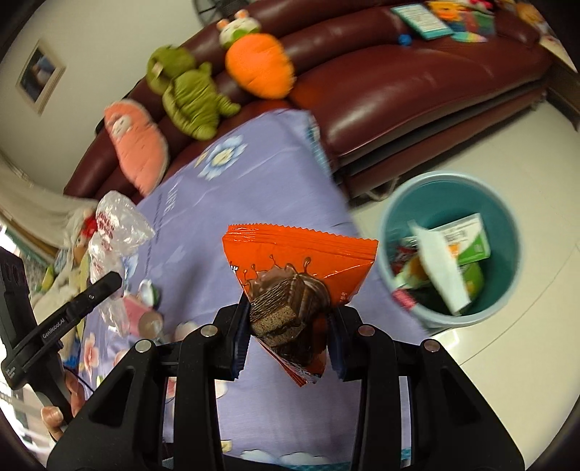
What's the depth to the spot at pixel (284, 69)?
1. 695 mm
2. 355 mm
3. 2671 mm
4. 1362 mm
1
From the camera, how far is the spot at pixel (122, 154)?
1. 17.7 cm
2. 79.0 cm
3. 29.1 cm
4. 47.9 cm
2
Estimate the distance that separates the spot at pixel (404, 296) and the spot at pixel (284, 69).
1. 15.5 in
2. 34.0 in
2
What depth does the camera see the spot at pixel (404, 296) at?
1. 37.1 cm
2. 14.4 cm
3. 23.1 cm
3
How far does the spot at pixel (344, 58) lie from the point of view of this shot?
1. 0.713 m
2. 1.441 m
1
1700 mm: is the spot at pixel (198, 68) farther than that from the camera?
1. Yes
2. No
2
